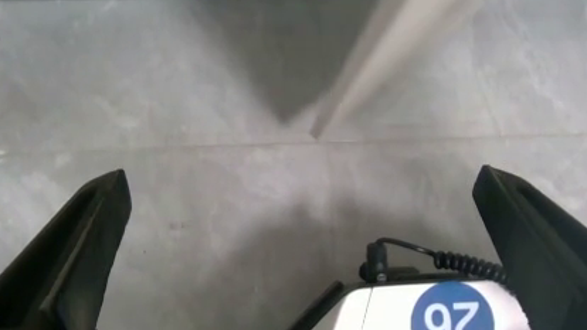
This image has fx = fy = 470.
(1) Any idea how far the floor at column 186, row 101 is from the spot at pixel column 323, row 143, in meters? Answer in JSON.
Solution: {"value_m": 0.253}
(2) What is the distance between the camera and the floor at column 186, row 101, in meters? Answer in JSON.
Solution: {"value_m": 0.814}
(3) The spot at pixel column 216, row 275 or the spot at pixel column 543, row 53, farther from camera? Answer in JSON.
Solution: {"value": "spot at pixel column 543, row 53"}
